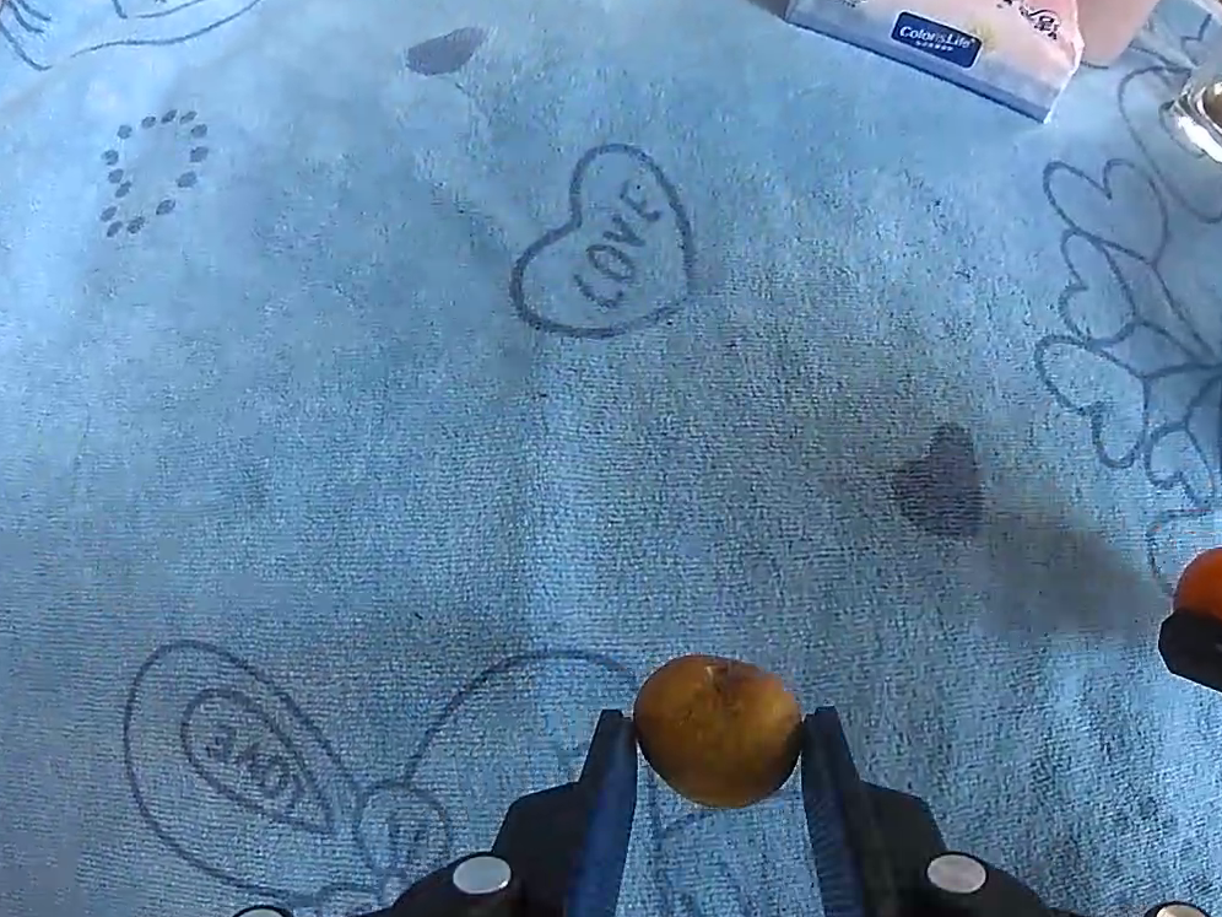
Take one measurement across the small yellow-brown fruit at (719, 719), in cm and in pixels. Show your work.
Real size ≈ 2.5 cm
Opposite edges: (692, 801), (738, 662)
Size in pixels = √((738 − 692)² + (801 − 662)²) = 146 px
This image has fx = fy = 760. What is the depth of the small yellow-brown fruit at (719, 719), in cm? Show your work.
Distance from the camera = focal length × real size ÷ size in pixels = 760 × 2.5 ÷ 146 = 13.0 cm
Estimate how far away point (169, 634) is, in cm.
16.6
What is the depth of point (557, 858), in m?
0.084
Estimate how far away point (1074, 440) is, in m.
0.234
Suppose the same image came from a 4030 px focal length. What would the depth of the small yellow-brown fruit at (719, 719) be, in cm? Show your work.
Distance from the camera = focal length × real size ÷ size in pixels = 4030 × 2.5 ÷ 146 = 69.0 cm
